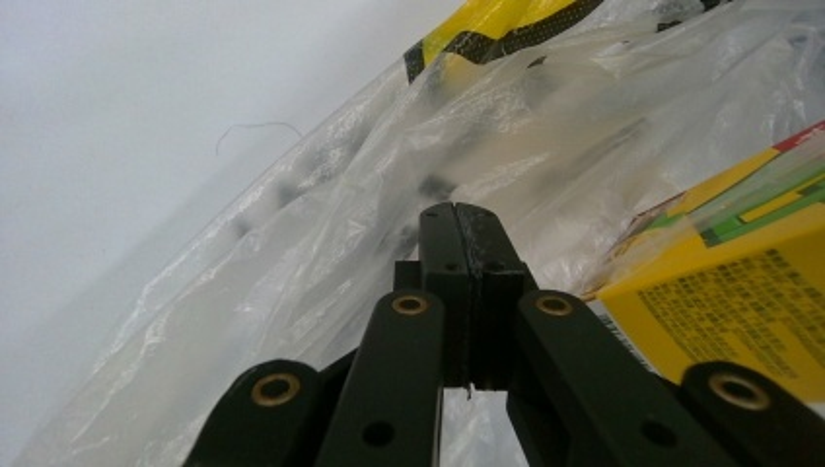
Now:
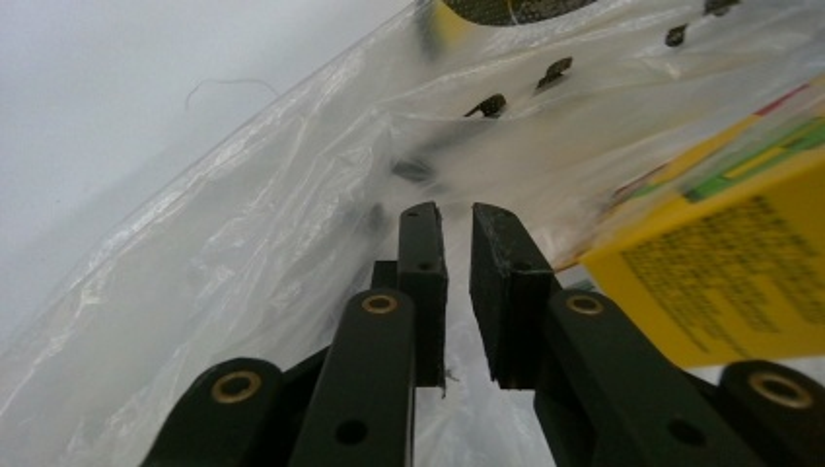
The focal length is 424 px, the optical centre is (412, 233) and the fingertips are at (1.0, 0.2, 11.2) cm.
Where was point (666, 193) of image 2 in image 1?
[686, 228]
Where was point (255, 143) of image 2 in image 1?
[284, 179]
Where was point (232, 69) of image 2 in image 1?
[258, 113]
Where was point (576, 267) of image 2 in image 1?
[594, 301]
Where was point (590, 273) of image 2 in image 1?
[606, 307]
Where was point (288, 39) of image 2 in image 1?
[311, 80]
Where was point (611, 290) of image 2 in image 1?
[628, 326]
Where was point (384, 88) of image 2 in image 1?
[396, 119]
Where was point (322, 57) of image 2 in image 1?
[342, 96]
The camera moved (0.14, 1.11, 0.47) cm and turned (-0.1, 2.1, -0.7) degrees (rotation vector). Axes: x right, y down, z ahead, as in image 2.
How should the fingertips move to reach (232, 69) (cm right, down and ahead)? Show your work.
Same point in image 1: (258, 113)
Lens distortion: small
With the camera's turn undone = (258, 113) rotated by (0.1, -2.1, 0.7) degrees = (242, 109)
Disparity in y = 109 - 69 = 40 px
Pixels from centre = 109 - 233 = -124 px
Depth = (focal length × move down - pixels from centre × move ahead) / disparity = (424 × 1.11 - (-124) × 0.47) / 40 = (470.64 - (-58.28)) / 40 = 528.92 / 40 = 13.2 cm
Right of the camera = (x - centre x) × depth / focal length = (232 - 412) × 13.2 / 424 = -5.6 cm
Down from the camera = (y - centre y) × depth / focal length = (69 - 233) × 13.2 / 424 = -5.1 cm
From the fingertips = (right, down, depth) - fingertips = (-5.6, -5.1, 13.2) - (1.0, 0.2, 11.2) = (-6.6, -5.3, 2.0) cm
Would closing now pinch that exact spot? no
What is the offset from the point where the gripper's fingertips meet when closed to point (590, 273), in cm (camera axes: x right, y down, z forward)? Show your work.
Same point in image 1: (606, 307)
Lens distortion: small
With the camera's turn undone = (606, 307) rotated by (0.1, -2.1, 0.7) degrees = (587, 307)
Disparity in y = 307 - 273 = 34 px
Pixels from centre = 307 - 233 = 74 px
Depth = (focal length × move down - pixels from centre × move ahead) / disparity = (424 × 1.11 - 74 × 0.47) / 34 = (470.64 - 34.78) / 34 = 435.86 / 34 = 12.8 cm
Right of the camera = (x - centre x) × depth / focal length = (590 - 412) × 12.8 / 424 = 5.4 cm
Down from the camera = (y - centre y) × depth / focal length = (273 - 233) × 12.8 / 424 = 1.2 cm
From the fingertips = (right, down, depth) - fingertips = (5.4, 1.2, 12.8) - (1.0, 0.2, 11.2) = (4.4, 1.0, 1.6) cm
Would closing now pinch that exact spot? maybe
